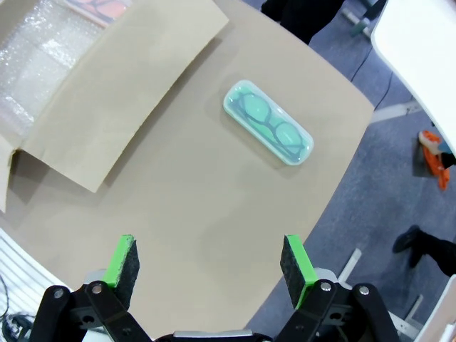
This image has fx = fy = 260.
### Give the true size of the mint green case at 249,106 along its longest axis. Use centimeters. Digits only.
15.9

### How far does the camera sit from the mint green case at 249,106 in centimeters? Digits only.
38.1

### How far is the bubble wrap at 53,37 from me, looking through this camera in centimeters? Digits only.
33.8

